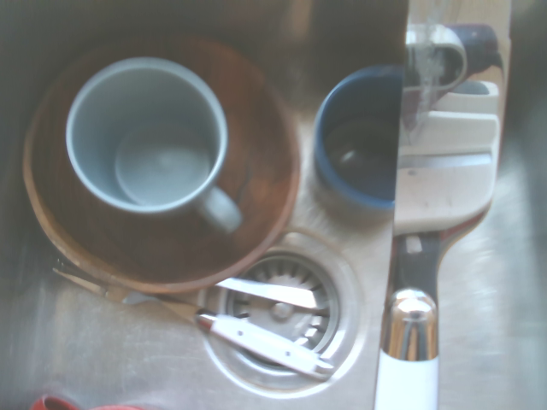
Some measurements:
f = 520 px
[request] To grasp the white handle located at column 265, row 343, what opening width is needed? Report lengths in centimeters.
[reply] 1.7 centimeters
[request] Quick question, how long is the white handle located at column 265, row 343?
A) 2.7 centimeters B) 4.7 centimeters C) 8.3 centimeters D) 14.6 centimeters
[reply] C) 8.3 centimeters
